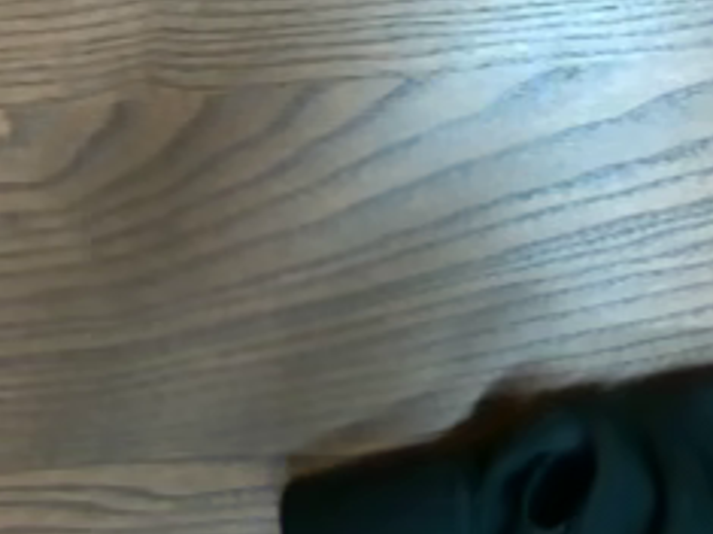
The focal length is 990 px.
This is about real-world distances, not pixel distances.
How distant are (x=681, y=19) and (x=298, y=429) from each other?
18.5 centimetres

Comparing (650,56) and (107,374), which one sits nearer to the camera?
(650,56)

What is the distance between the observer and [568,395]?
13.09 inches

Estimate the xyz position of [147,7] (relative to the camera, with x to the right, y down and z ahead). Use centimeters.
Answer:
(-6.8, -8.4, 31.7)

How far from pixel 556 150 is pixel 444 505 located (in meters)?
0.121

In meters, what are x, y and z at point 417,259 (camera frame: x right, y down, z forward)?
(0.020, -0.003, 0.327)

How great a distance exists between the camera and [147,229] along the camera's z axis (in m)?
0.329

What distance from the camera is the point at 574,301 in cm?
32.7

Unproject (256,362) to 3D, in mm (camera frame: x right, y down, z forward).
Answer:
(-33, 31, 335)

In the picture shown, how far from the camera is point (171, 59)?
12.57 inches

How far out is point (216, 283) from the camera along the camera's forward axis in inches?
13.02

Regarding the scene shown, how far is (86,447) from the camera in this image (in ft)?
1.121

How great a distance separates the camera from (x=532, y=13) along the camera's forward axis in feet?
1.024

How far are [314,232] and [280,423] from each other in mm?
66

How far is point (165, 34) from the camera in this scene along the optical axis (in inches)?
12.52

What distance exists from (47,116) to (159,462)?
0.122m

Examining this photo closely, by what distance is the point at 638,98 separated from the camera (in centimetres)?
31.5

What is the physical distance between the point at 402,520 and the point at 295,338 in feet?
0.224

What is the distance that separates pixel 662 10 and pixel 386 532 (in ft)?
0.628
